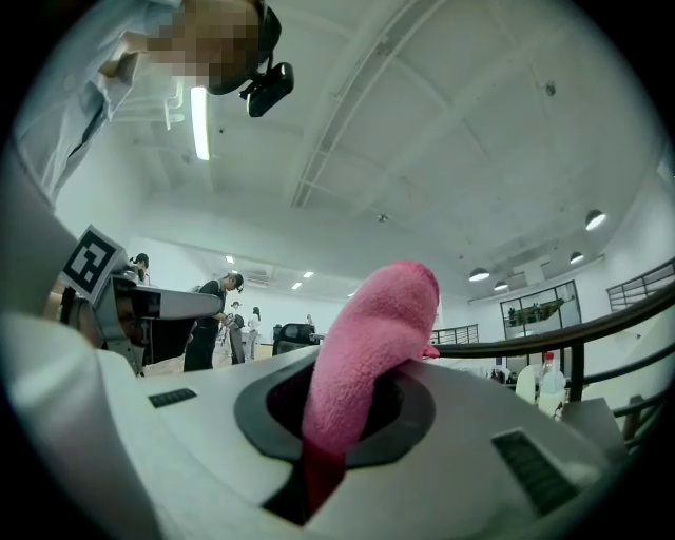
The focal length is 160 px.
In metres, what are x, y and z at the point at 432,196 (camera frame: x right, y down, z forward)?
(1.935, -1.450, 2.858)

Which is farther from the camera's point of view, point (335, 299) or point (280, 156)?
point (335, 299)

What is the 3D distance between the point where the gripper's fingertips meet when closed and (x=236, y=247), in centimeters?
292.9

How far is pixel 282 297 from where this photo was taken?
24.118 feet

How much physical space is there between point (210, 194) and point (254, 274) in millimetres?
5137

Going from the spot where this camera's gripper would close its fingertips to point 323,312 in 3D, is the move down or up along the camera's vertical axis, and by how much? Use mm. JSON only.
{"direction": "down", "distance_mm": 2320}

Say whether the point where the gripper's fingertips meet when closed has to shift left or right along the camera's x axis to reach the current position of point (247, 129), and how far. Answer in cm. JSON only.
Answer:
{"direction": "left", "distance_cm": 128.4}

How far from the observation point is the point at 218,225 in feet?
7.698

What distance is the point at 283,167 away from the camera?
2291mm

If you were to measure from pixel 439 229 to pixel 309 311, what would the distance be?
6610 mm

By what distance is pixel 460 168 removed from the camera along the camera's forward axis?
7.077 feet

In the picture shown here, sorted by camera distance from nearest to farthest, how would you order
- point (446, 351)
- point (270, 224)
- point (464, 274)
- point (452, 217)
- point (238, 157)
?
point (446, 351), point (238, 157), point (270, 224), point (452, 217), point (464, 274)

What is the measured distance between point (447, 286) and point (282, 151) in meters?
5.835

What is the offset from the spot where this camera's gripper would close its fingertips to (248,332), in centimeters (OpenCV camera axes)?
(-278.9, 198.1, 420.8)

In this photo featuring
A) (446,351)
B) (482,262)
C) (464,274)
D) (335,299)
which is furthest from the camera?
(335,299)

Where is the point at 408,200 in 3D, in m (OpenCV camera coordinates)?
(1.460, -1.387, 3.054)

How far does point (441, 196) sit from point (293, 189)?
9.631ft

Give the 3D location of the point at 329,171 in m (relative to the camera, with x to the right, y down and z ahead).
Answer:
(-0.163, -1.627, 2.472)

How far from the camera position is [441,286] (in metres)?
4.600

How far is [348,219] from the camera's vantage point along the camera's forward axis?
348.1cm

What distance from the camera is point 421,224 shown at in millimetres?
3650

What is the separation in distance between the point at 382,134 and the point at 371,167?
0.587m

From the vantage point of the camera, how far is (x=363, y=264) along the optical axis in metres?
3.438

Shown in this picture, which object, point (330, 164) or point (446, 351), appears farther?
point (330, 164)

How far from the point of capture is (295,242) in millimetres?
2913

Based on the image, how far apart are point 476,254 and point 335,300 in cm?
645.5

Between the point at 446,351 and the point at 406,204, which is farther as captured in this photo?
the point at 406,204
